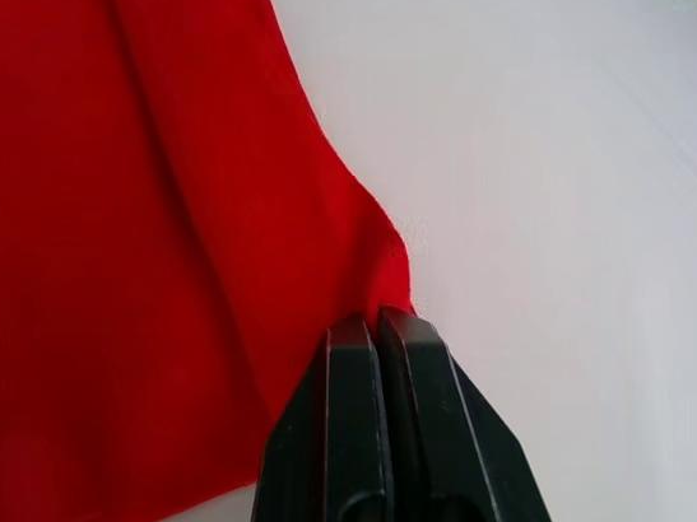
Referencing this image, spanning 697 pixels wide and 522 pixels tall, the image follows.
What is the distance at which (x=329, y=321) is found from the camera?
9.8 cm

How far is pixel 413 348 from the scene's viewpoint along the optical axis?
0.07m

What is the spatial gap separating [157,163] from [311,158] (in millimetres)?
41

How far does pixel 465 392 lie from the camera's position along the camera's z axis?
0.216ft

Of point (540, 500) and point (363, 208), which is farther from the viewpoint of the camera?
point (363, 208)

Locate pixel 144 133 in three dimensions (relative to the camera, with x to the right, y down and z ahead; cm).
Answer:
(-5.5, -3.5, 13.5)

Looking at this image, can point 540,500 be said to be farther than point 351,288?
No

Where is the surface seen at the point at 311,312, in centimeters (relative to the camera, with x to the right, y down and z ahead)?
(-0.7, 1.0, 10.0)

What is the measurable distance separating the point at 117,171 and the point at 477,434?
11.3cm

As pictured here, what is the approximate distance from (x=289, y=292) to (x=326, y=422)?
46 millimetres

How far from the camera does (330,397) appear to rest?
63 mm

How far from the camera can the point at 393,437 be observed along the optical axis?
64 mm

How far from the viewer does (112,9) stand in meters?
0.15

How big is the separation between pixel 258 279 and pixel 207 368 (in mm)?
22

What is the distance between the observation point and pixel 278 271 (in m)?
0.10

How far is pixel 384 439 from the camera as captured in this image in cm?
6.0

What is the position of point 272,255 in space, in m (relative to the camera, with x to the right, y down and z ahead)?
(-0.016, -0.001, 0.107)

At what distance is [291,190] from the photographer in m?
0.12

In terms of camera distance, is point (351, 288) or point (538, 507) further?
point (351, 288)

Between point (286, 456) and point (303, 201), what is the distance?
0.214 ft

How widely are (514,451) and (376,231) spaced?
58 mm
